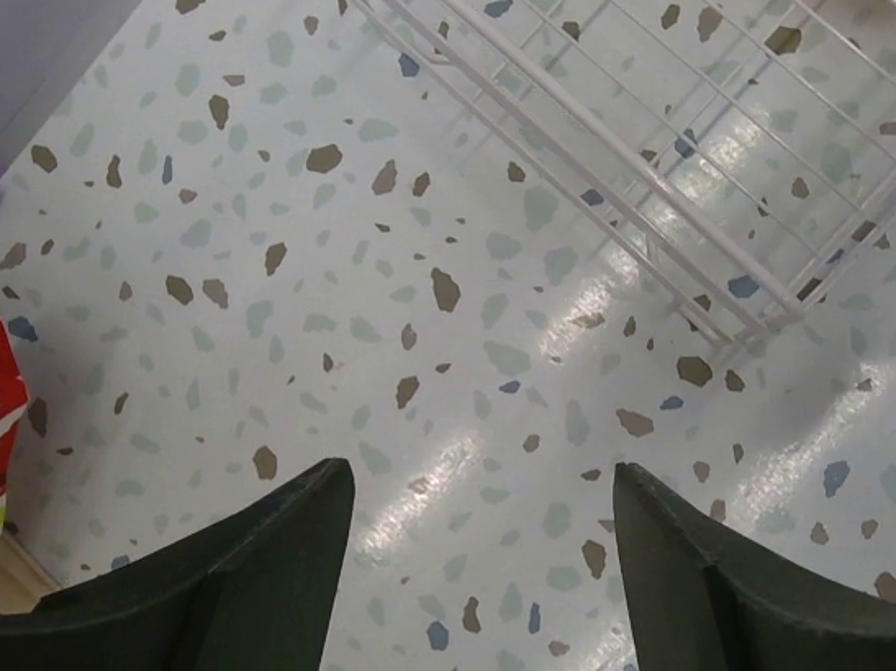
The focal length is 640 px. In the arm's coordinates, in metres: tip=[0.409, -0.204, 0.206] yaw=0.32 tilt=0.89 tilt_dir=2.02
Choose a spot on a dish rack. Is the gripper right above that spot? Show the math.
Dish rack: pixel (741, 121)
Where the gripper would land: (551, 428)
Offset right in the picture: about 0.100 m
Offset up in the picture: about 0.161 m
Picture right, in the arm's axes = (cos(yaw), sin(yaw)) = (cos(0.32), sin(0.32)) = (0.949, 0.315)
Picture up, in the arm's axes = (-sin(yaw), cos(yaw)) = (-0.315, 0.949)
Move = offset right * picture right + offset up * picture up = 0.100 * (0.949, 0.315) + 0.161 * (-0.315, 0.949) = (0.044, 0.184) m
Target = tip + move = (0.409, -0.204) + (0.044, 0.184) = (0.453, -0.020) m
Length of the move = sqrt(0.044^2 + 0.184^2) = 0.189 m
Lined up (within 0.02 m)? 0.189 >= 0.02, so no
